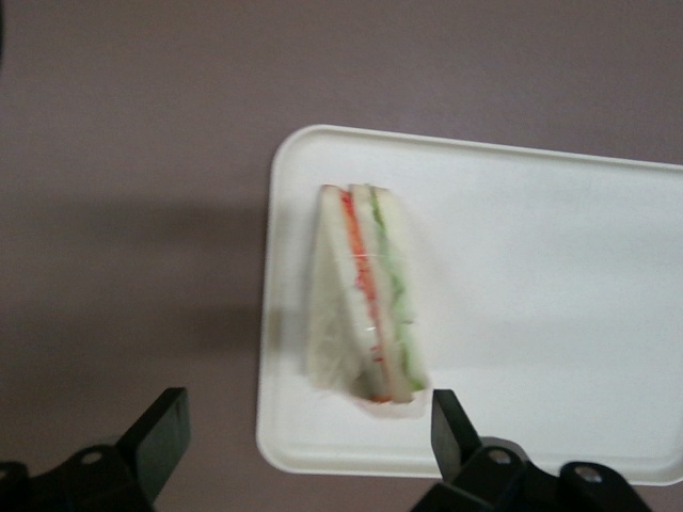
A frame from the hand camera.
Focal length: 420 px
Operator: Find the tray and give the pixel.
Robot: (534,320)
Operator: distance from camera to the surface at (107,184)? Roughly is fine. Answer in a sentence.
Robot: The surface at (107,184) sits about 289 mm away.
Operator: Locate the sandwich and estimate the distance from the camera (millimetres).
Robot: (368,300), 289 mm
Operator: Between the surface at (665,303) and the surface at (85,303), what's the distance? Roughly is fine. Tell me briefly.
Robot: Somewhere around 456 mm.
